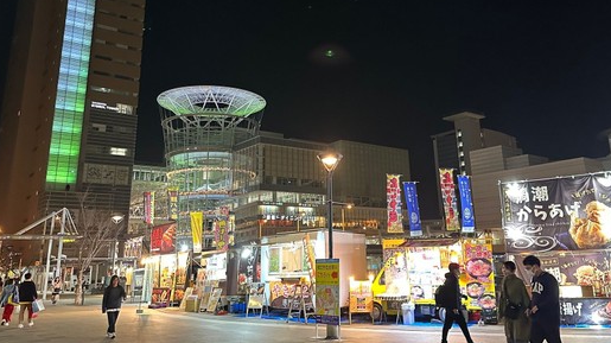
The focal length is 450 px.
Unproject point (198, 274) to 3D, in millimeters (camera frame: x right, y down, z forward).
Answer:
(-5844, 5674, 25182)

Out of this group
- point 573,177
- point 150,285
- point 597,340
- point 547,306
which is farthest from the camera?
point 150,285

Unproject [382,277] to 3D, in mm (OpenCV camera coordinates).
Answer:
(2919, 3998, 16962)

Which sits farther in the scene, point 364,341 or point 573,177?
point 573,177

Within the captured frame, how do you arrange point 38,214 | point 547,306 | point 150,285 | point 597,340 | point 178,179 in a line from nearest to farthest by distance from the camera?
point 547,306
point 597,340
point 150,285
point 178,179
point 38,214

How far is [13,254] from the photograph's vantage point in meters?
74.7

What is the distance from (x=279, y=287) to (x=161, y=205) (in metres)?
56.0

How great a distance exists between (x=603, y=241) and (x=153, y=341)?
526 inches

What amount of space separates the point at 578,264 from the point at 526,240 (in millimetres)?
1847

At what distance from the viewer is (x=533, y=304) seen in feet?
22.1

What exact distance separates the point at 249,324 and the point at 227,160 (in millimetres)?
45447

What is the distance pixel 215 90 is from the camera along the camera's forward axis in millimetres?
56235

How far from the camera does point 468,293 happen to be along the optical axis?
1465 centimetres

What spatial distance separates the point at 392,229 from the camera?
80.3 feet

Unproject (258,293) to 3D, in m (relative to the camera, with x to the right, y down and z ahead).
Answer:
(-2.13, 5.53, 20.56)

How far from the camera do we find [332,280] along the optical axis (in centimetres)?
1255

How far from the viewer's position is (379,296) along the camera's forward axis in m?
16.2

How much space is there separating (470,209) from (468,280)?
1015 centimetres

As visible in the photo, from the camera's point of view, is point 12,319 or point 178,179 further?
point 178,179

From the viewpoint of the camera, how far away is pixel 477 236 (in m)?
15.6

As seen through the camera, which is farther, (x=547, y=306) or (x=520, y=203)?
(x=520, y=203)

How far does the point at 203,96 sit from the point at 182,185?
12432 mm

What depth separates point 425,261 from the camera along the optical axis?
16033 millimetres
